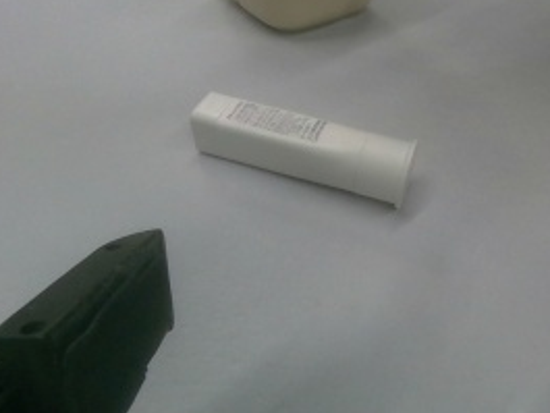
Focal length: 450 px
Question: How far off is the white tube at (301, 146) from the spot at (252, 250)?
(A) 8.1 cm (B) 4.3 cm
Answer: (B)

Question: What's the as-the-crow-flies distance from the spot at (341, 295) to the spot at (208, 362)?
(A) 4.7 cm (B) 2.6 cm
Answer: (A)

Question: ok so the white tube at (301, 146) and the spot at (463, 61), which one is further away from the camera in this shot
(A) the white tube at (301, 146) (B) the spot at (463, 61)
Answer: (B)

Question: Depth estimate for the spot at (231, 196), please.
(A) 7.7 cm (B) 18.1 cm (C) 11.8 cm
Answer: (B)

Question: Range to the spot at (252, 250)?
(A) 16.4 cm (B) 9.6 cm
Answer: (A)

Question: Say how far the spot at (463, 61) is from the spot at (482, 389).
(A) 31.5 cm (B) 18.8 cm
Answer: (B)

